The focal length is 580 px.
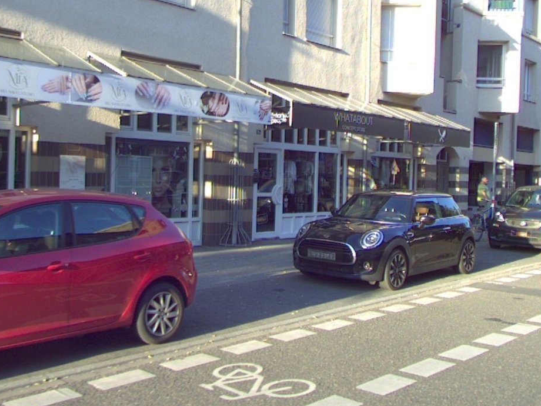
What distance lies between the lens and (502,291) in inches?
354

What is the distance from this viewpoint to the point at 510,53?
22.5 m

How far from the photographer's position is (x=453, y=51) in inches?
856

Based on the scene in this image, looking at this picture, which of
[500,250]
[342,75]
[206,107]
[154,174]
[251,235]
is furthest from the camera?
[342,75]

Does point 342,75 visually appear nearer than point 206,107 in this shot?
No

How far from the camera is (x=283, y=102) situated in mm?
14448

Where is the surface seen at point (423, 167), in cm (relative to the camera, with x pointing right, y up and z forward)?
(483, 110, 1953)

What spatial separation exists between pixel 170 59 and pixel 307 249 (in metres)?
5.00

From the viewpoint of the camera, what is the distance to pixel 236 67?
1279cm

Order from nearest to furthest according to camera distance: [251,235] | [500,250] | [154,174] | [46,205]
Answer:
[46,205] → [154,174] → [251,235] → [500,250]

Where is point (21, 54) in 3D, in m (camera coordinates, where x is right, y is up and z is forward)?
(-4.12, 2.37, 9.17)

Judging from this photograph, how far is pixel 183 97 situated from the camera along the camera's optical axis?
1009 cm

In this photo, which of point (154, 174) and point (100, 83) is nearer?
point (100, 83)

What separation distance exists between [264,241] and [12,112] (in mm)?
6325

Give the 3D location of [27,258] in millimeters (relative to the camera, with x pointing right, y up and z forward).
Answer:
(-1987, -437, 4584)

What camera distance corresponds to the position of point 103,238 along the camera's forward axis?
5.08 metres

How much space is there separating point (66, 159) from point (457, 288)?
260 inches

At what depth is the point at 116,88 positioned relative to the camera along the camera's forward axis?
9.04 meters

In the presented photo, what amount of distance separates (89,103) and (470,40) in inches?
646

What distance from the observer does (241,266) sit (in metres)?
10.2

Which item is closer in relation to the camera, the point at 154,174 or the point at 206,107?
the point at 206,107

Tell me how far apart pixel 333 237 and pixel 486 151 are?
1600cm

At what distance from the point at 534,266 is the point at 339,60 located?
22.3ft
